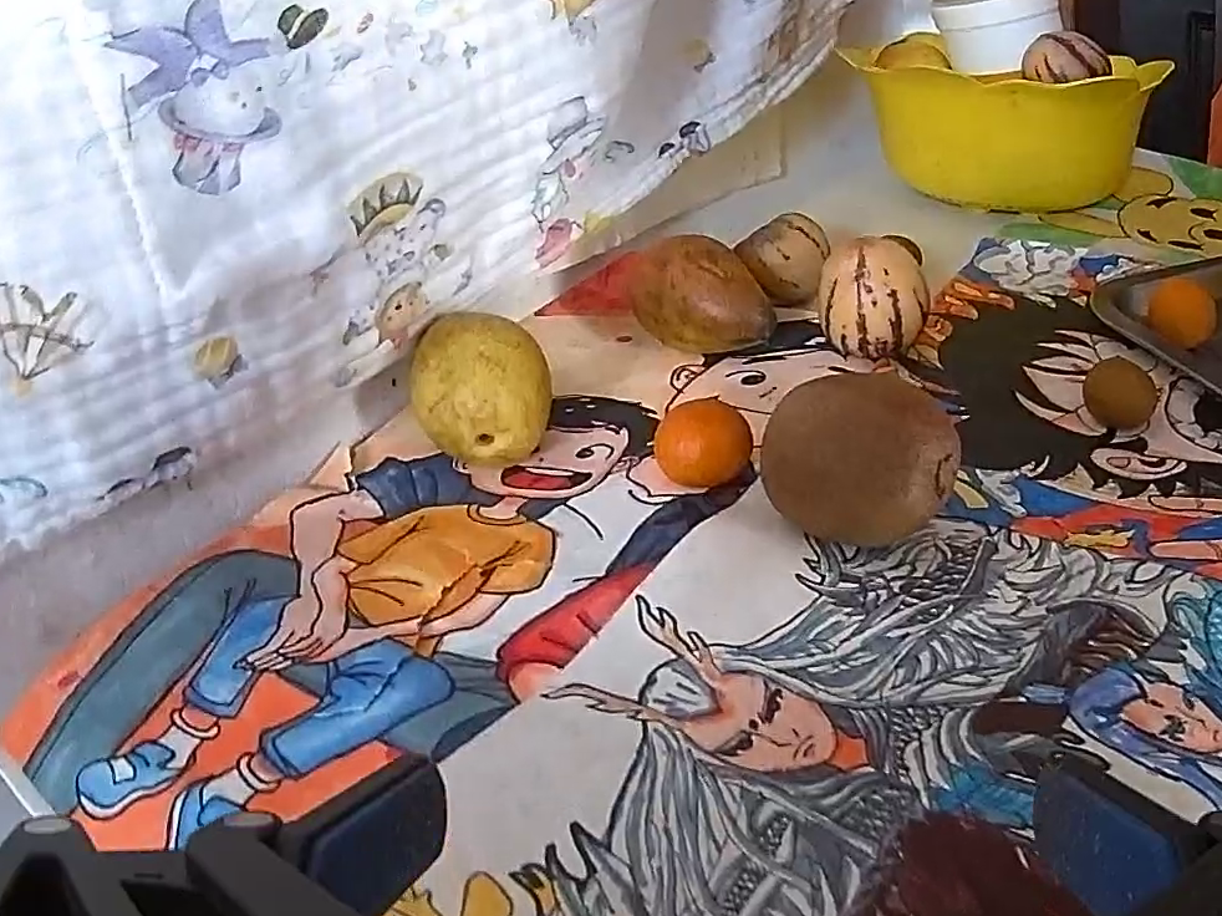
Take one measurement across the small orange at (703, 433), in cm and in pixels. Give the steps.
True size ≈ 3.1 cm
Endpoints: (703, 398), (703, 488)
Apparent size = 488 - 398 = 90 px
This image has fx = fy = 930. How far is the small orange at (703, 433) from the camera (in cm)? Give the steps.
Distance = focal length * true size / apparent size = 930 * 3.1 / 90 = 32.0 cm
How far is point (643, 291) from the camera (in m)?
0.397
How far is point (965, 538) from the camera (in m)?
0.289
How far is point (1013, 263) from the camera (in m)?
0.482
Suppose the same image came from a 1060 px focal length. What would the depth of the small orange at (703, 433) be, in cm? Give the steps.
Distance = focal length * true size / apparent size = 1060 * 3.1 / 90 = 36.5 cm
